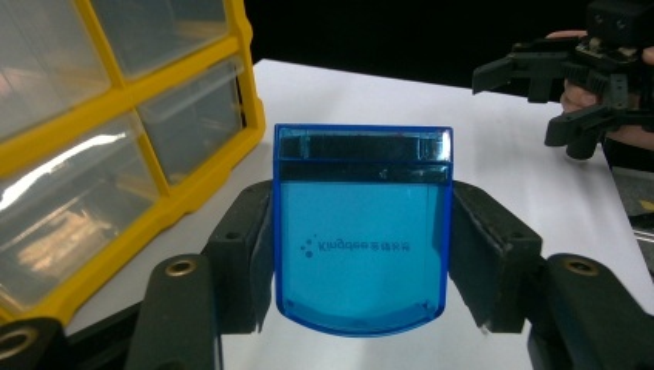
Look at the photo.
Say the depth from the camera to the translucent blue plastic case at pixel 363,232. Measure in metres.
The depth is 0.086 metres.
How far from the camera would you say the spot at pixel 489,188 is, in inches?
About 12.7 inches from the camera.
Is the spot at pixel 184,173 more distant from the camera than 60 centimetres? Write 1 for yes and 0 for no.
0
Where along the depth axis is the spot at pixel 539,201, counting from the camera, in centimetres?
Around 31.0 centimetres.
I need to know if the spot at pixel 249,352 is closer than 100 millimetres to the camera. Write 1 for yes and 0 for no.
0
